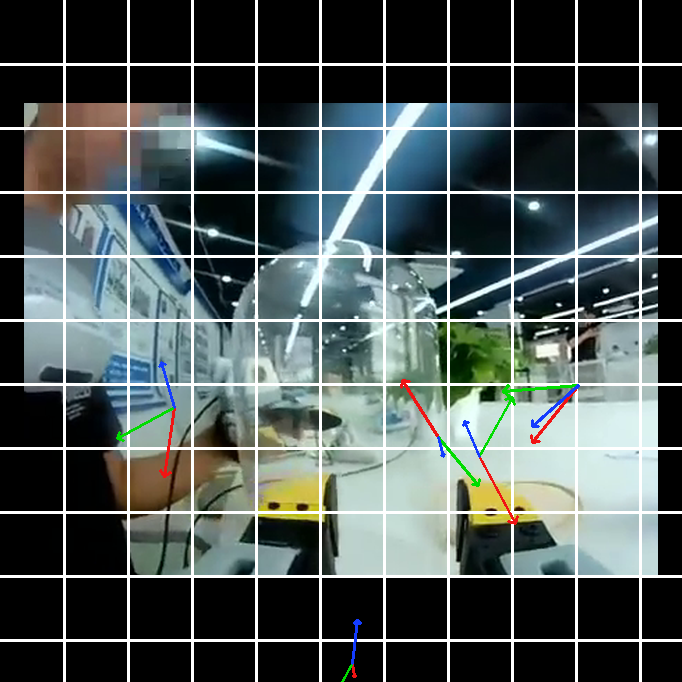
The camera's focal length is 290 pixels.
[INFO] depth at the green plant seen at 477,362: 0.62 m
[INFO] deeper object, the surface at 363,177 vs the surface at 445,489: the surface at 363,177
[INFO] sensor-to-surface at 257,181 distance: 2.66 m
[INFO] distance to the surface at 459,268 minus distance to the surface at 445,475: 3.46 m
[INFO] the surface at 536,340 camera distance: 4.56 m
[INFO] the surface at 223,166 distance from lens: 2.41 m
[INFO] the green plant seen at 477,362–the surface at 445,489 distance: 0.34 m
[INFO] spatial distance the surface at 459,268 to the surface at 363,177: 2.26 m
